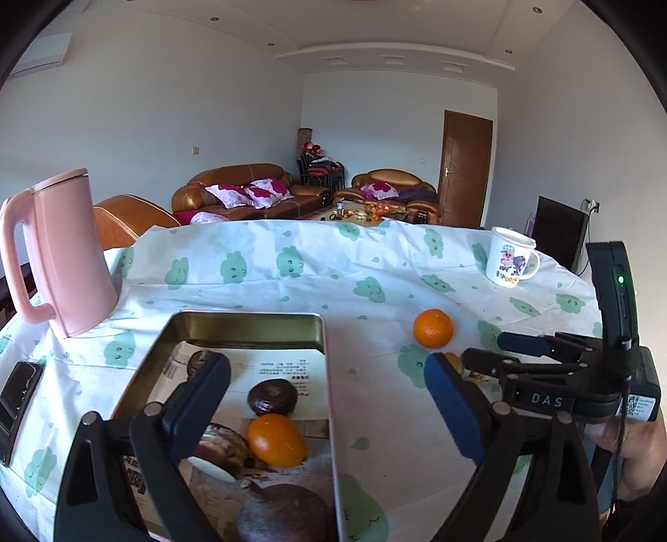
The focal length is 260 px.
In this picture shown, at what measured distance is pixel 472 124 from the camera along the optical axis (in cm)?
314.6

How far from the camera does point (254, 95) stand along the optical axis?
111.90 inches

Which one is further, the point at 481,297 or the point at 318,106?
the point at 318,106

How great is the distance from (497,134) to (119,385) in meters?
4.981

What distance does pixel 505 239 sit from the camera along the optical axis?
37.3 cm

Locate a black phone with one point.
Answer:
[19,392]

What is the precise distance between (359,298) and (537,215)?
2192 mm

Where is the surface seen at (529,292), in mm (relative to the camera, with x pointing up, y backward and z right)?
(-15, -387, 403)

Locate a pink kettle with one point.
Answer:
(58, 254)

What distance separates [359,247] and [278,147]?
409.8cm

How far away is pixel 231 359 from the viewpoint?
23.1 cm

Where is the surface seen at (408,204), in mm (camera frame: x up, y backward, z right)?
(1116, -3267, 1136)

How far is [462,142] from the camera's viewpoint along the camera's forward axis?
11.001 ft

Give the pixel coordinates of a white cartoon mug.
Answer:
[511,257]

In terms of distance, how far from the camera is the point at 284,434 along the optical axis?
13.8 cm

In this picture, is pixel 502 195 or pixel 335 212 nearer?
pixel 335 212

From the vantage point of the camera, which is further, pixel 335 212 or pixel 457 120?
pixel 457 120

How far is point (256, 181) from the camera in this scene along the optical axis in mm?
2934

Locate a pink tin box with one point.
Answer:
(332, 400)

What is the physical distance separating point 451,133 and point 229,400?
15.383 ft

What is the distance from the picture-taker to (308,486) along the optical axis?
12.9 centimetres
